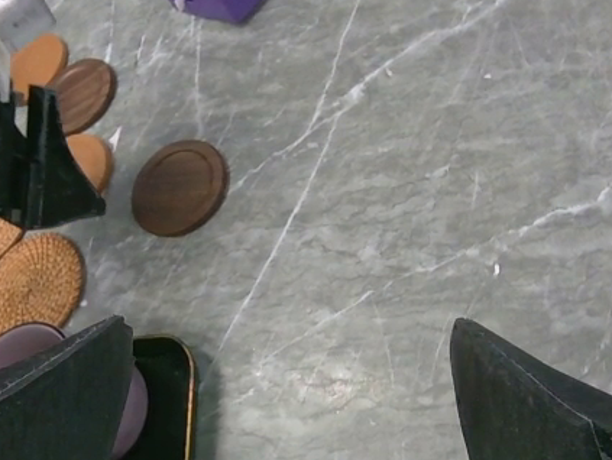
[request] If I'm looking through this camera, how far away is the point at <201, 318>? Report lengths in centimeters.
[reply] 42.8 cm, roughly.
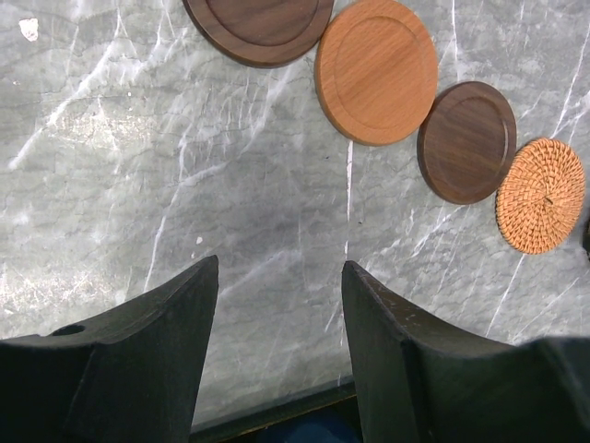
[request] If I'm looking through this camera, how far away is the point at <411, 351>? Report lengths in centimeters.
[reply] 6.3 cm, roughly.
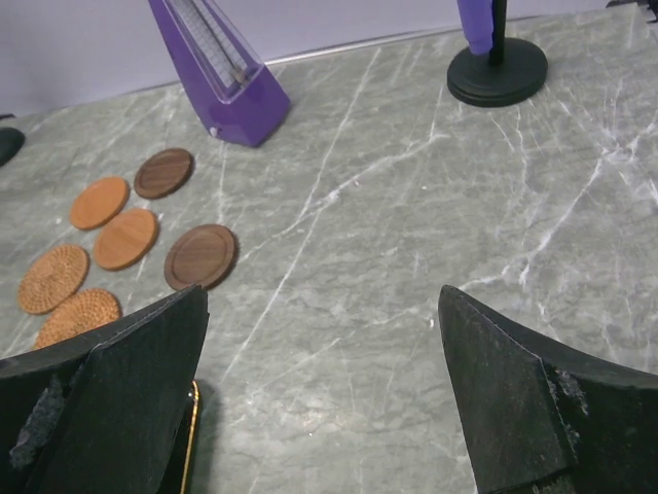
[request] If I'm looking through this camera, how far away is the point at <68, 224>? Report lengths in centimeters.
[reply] 56.2 cm, roughly.
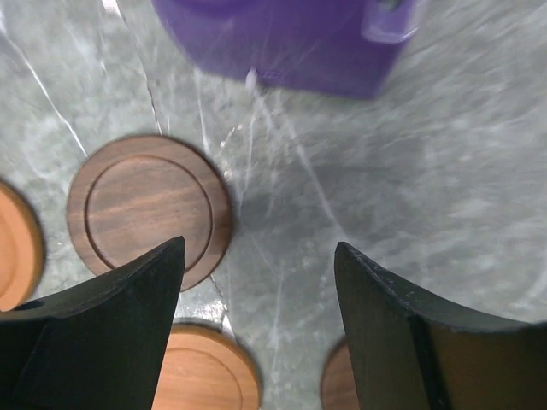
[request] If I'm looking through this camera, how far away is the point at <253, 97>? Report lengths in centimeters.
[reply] 17.9 cm, roughly.
